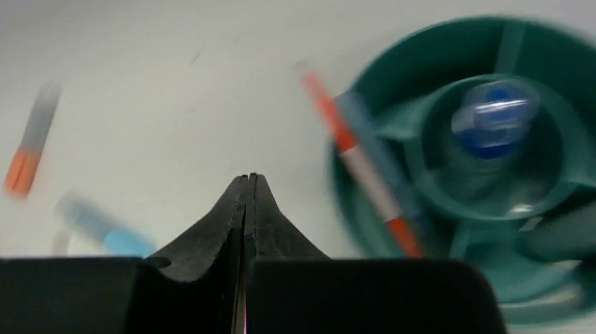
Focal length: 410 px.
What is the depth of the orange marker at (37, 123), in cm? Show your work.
Actual size: about 12.2 cm
Endpoints: (14, 195), (51, 84)
Apparent size = sqrt((51 - 14)^2 + (195 - 84)^2) = 117 px
Depth = focal length * actual size / apparent size = 410 * 12.2 / 117 = 42.8 cm
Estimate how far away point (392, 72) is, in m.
0.23
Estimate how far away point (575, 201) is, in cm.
17.8
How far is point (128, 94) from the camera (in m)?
0.40
